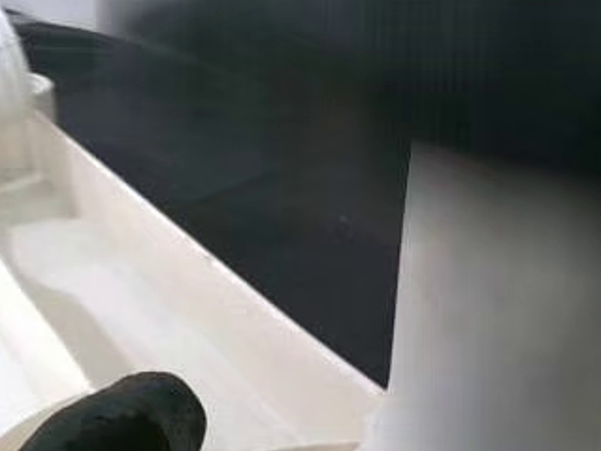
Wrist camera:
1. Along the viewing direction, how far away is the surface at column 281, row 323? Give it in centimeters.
20.8 centimeters
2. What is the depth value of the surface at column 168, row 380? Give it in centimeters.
10.2 centimeters
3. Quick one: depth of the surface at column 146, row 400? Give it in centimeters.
9.0 centimeters
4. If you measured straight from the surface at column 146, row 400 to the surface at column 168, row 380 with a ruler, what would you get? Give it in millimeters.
12 millimeters
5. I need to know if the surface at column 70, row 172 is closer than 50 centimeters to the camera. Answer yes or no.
Yes
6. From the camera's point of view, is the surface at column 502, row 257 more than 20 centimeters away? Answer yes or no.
No
